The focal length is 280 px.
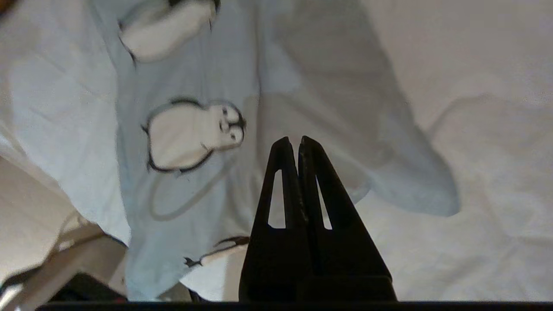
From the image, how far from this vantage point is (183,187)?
26.4cm

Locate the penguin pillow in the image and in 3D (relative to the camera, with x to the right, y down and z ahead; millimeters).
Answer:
(194,77), at (-77, -73, 259)

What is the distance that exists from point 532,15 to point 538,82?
11.1cm

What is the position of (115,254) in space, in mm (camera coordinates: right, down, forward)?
(-412, 248, 715)

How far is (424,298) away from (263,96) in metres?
0.32

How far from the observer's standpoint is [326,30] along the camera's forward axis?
26.7cm

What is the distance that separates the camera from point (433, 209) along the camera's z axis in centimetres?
28.3

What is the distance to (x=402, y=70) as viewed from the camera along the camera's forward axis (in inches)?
16.47

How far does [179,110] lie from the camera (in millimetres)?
263

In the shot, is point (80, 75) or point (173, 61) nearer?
point (173, 61)

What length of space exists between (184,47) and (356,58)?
6.41 inches

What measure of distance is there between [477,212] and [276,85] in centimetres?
32.4

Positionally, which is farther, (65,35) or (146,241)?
(65,35)

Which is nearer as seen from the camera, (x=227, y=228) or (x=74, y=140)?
(x=227, y=228)

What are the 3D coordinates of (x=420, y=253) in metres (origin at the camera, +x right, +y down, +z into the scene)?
(0.183, 0.124, 0.359)

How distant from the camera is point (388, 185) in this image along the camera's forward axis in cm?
26.6

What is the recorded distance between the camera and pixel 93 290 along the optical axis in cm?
69.4

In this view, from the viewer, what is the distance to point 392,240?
1.189 ft
